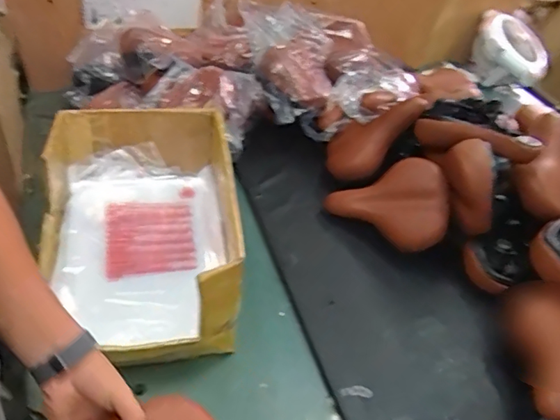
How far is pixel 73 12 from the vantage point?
1177 millimetres

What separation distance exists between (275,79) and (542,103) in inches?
35.85

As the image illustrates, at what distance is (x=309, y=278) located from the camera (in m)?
0.942

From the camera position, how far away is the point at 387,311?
0.902 m

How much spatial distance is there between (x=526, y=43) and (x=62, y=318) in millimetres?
1470

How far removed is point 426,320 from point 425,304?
0.037m

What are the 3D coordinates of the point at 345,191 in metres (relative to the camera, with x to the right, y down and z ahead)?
(0.135, -0.038, 1.035)

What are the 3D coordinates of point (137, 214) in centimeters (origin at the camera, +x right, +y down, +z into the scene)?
(-27.5, 0.9, 95.8)

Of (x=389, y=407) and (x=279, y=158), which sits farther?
(x=279, y=158)

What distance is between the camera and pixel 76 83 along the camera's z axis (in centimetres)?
120.3

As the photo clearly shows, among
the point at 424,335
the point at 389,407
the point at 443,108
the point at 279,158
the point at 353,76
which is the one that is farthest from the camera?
the point at 353,76

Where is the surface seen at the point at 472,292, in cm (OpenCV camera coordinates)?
(36.2, 15.6, 94.8)

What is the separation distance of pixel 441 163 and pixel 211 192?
460 millimetres

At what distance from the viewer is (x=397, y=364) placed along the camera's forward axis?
83.5 centimetres

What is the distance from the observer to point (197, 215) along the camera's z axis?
1003 millimetres

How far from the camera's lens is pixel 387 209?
97.4cm

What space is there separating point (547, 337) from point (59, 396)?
0.636 m

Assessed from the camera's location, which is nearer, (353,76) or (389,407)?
(389,407)

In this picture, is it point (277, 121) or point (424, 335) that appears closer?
point (424, 335)

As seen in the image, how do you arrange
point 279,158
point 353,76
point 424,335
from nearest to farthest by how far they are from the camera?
point 424,335 < point 279,158 < point 353,76

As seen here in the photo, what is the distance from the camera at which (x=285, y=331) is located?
2.876 ft

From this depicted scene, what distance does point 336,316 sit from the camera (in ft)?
2.933

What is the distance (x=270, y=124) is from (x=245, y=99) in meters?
0.082
